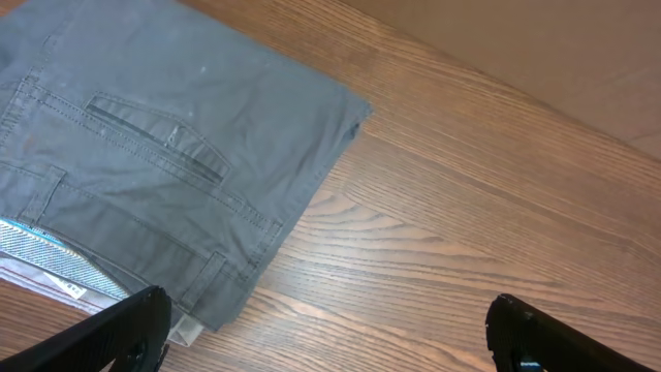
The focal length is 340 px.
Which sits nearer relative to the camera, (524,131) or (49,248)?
(49,248)

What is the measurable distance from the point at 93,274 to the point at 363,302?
0.26 m

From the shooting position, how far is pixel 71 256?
0.27 m

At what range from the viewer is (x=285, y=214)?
11.28 inches

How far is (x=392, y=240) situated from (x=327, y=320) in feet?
0.39

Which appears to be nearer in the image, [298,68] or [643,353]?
[298,68]

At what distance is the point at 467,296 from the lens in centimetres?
40.9

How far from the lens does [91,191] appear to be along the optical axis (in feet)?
0.89

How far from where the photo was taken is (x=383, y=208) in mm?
405

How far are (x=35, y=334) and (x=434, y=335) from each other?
0.40 metres

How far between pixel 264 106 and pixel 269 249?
12.3cm

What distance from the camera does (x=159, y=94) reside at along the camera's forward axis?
0.952ft

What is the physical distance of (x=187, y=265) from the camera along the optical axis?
0.26 metres

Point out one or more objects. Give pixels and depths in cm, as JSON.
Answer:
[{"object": "shorts", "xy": [155, 145], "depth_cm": 29.0}]

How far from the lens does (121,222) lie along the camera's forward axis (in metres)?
0.27

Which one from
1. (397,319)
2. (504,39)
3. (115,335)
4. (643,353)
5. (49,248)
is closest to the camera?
(115,335)

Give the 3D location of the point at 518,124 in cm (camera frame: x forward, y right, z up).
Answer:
(48.5, 27.2, 9.1)

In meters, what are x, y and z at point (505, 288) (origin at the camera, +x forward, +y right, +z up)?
(0.425, 0.221, -0.129)
